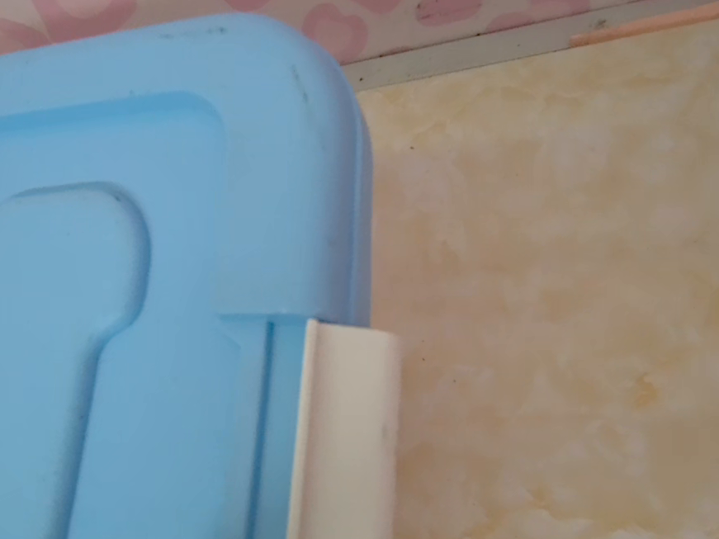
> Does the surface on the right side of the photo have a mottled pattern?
Yes, it does
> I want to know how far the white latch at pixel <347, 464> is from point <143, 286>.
2.3 inches
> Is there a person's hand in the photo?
No, there is no hand in view.
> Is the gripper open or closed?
Can't tell, no gripper is visible
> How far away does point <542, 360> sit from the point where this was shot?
10.5 inches
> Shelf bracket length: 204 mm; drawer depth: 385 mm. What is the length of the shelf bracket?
204 mm
